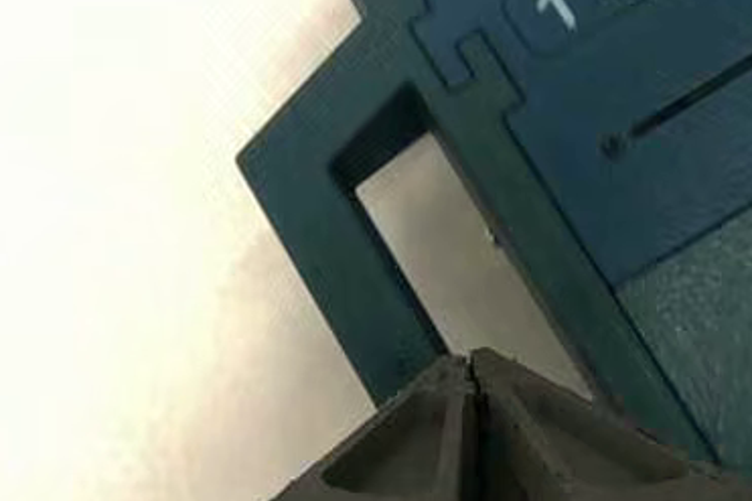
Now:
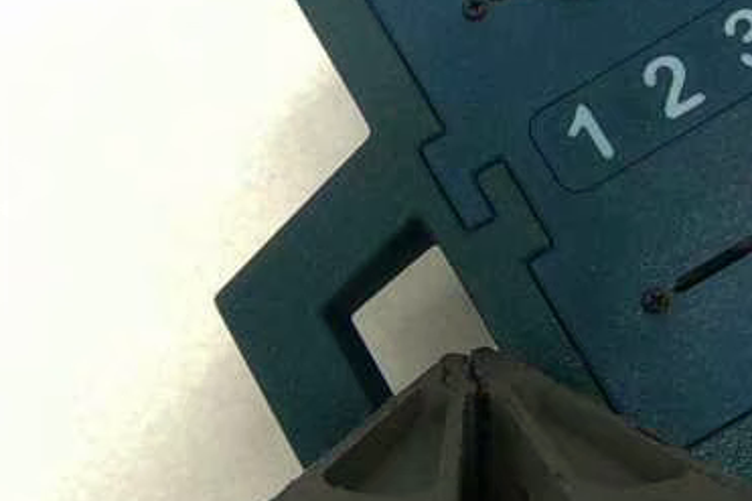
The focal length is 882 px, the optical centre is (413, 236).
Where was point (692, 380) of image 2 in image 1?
[646, 212]
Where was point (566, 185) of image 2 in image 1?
[535, 51]
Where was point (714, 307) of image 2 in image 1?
[664, 150]
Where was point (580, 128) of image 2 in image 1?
[547, 2]
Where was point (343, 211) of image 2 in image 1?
[344, 80]
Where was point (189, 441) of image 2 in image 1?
[214, 329]
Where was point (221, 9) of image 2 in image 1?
out of view
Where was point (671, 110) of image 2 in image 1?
out of view
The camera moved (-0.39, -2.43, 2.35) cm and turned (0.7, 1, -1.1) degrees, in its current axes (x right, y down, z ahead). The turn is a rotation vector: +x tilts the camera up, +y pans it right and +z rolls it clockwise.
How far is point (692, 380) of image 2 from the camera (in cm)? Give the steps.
Same point in image 1: (646, 212)
Lens distortion: small
With the camera's turn undone = (646, 212) rotated by (-0.7, -1, 1.1) degrees = (630, 227)
Shift in y = 227 - 380 = -153 px
Pixels from centre = 227 - 236 = -9 px
Depth = (focal length · move down - pixels from centre · move ahead) / shift = (882 · (-2.43) - (-9) · 2.35) / (-153) = (-2143.26 - (-21.15)) / (-153) = -2122.11 / (-153) = 13.9 cm
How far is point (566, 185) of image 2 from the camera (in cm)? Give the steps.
Same point in image 1: (535, 51)
Lens distortion: small
With the camera's turn undone = (535, 51) rotated by (-0.7, -1, 1.1) degrees = (522, 65)
Shift in y = 65 - 185 = -120 px
Pixels from centre = 65 - 236 = -171 px
Depth = (focal length · move down - pixels from centre · move ahead) / shift = (882 · (-2.43) - (-171) · 2.35) / (-120) = (-2143.26 - (-401.85)) / (-120) = -1741.41 / (-120) = 14.5 cm
